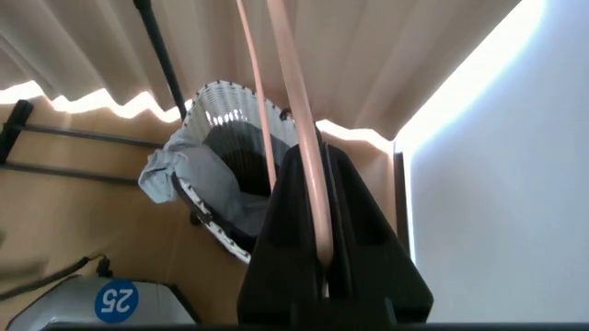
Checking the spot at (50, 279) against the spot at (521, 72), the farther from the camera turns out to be the spot at (50, 279).
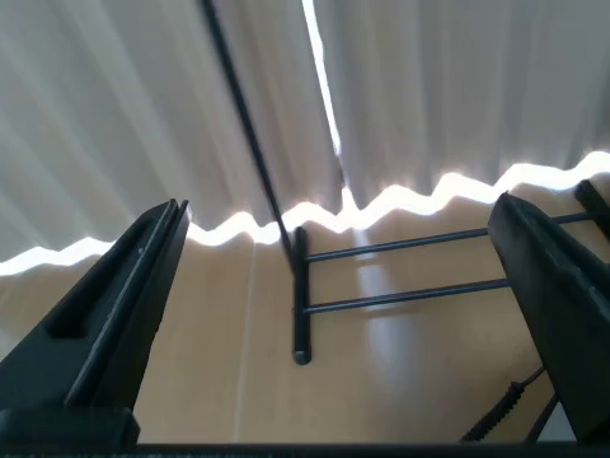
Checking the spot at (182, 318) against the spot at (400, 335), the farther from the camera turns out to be the spot at (182, 318).
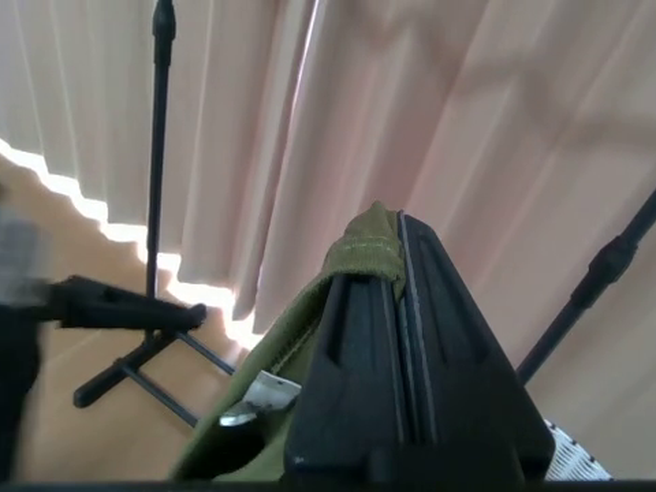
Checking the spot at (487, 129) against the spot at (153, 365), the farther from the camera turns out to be the spot at (153, 365).
